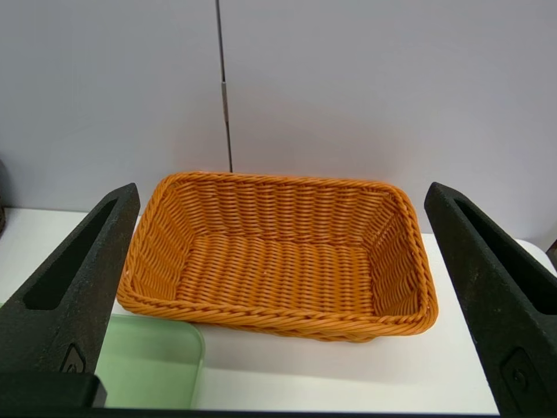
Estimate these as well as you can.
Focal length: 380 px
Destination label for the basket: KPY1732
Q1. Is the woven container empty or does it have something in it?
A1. Empty

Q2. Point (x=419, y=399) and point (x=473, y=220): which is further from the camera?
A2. The farther one is point (x=419, y=399).

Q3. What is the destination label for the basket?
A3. The destination label for the basket is KPY1732.

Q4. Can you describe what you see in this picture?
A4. An orange-brown woven basket sits on a white surface between two dark gripper fingers, with part of a light green tray at the lower left and a pale grey wall or panel behind.

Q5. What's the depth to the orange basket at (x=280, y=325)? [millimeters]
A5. 330 mm, roughly.

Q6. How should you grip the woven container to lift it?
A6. Gently, by its rim

